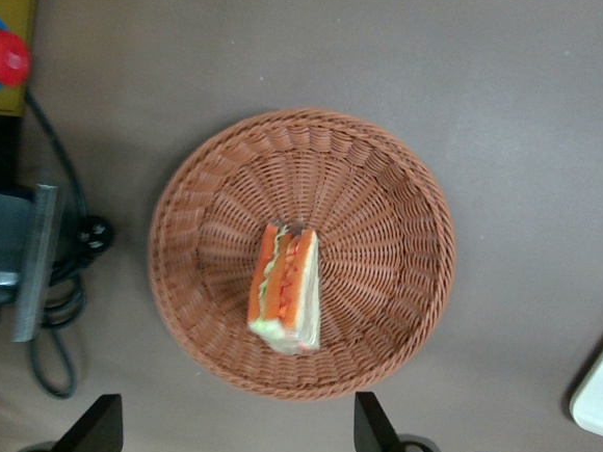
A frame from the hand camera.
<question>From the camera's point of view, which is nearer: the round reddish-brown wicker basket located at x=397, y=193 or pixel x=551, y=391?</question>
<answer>The round reddish-brown wicker basket located at x=397, y=193.</answer>
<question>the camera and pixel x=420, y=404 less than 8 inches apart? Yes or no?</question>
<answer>No.</answer>
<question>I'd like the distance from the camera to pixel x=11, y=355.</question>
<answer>Approx. 17.9 inches.</answer>
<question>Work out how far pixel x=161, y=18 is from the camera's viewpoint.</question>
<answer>Approx. 15.1 inches.</answer>
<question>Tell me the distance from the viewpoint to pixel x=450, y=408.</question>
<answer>Approx. 19.3 inches.</answer>
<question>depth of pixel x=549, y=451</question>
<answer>Approx. 20.0 inches.</answer>
